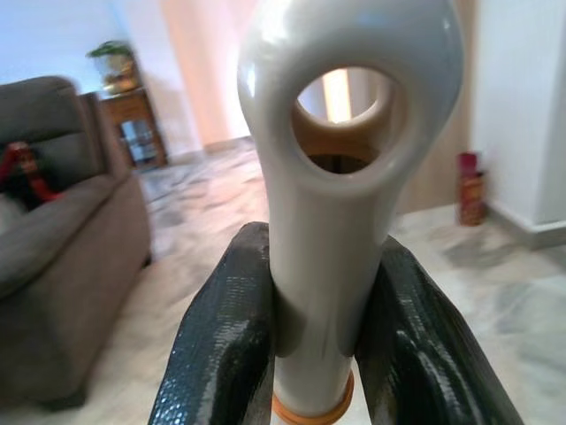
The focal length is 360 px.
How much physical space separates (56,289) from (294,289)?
1.10m

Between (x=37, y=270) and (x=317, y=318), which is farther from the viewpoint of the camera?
(x=37, y=270)

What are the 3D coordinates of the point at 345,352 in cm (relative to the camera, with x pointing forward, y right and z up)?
(8.2, 1.4, -3.3)

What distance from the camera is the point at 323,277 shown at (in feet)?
0.21

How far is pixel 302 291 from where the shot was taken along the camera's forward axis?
6.6cm

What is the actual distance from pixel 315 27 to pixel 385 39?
0.040 feet

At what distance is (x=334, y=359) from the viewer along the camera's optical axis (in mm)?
81

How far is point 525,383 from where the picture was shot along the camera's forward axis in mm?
904

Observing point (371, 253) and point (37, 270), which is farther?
point (37, 270)

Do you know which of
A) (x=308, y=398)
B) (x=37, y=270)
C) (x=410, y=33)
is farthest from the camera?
(x=37, y=270)

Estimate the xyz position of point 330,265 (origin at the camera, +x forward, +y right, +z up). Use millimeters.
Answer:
(61, 8, -10)

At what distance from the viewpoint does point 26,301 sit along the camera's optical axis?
2.945 feet

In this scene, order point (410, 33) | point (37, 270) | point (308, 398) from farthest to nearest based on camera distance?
1. point (37, 270)
2. point (308, 398)
3. point (410, 33)

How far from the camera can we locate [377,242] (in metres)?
0.06

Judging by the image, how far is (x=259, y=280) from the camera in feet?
0.22

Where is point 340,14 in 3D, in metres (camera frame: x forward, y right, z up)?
(0.059, 0.009, 0.032)

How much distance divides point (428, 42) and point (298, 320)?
2.21 inches

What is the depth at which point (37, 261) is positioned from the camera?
0.91 metres

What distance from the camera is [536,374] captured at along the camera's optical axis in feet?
3.01

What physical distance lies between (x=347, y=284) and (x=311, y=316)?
0.034 ft
